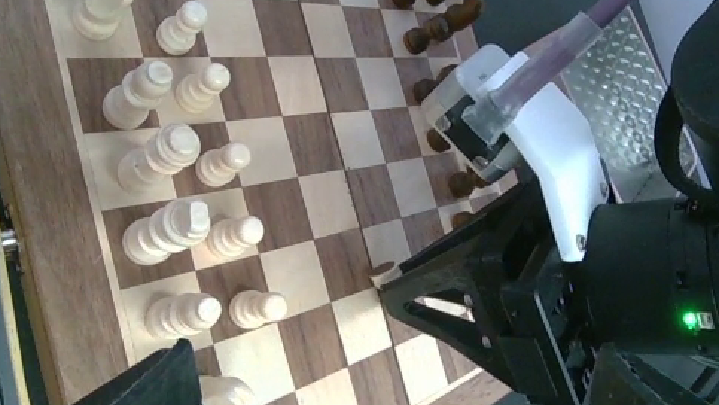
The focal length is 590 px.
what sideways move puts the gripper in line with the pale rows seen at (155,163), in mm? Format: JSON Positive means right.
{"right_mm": -86}

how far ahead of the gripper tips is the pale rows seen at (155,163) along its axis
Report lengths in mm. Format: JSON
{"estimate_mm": 113}

